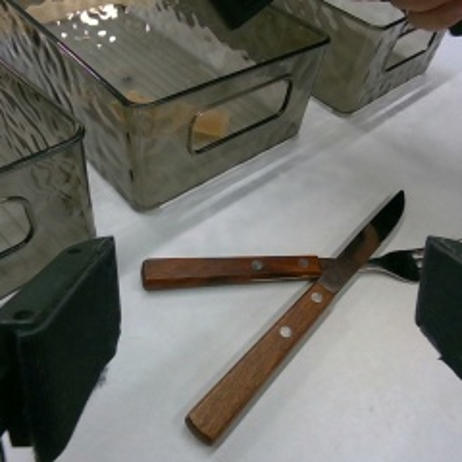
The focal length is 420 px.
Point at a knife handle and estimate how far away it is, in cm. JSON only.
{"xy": [210, 418], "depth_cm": 17.6}
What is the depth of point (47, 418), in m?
0.067
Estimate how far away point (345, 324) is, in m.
0.224
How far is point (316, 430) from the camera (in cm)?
18.7
